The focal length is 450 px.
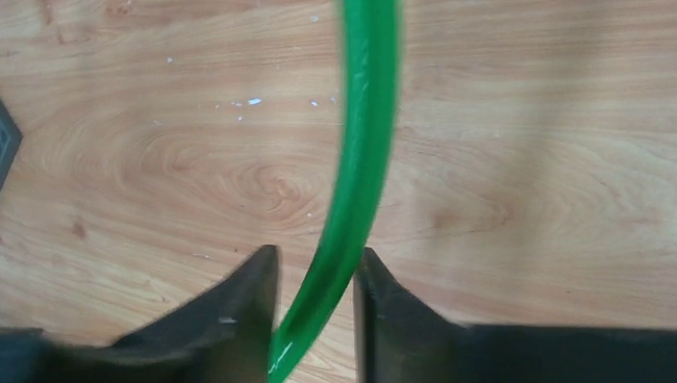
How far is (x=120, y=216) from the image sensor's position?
30.9 cm

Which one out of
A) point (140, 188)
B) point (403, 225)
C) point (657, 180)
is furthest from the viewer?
point (140, 188)

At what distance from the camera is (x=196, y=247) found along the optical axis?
275 millimetres

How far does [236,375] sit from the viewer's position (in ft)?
0.275

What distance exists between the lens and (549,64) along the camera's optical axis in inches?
6.70

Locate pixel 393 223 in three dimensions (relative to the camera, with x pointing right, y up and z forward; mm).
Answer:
(25, -15, 208)

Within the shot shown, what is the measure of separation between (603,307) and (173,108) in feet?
0.800

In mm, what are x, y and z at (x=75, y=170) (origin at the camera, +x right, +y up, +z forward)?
(-197, 16, 329)

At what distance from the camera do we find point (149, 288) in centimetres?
30.2

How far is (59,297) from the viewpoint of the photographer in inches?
14.23

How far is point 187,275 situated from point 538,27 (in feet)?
0.769

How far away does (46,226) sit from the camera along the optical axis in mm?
359

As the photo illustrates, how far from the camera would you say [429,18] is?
7.48 inches

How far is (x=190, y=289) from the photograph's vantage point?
0.282 m

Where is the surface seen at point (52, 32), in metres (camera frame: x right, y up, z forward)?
(-0.209, 0.116, 0.323)

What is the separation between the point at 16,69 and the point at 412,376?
1.397 ft

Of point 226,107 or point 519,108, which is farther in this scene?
point 226,107

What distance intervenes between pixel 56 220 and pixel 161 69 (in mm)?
172

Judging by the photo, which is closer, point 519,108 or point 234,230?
point 519,108

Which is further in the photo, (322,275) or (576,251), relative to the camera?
(576,251)

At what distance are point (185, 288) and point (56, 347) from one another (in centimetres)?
26.2

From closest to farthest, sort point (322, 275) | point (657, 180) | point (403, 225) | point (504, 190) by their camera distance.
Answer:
point (322, 275) → point (657, 180) → point (504, 190) → point (403, 225)
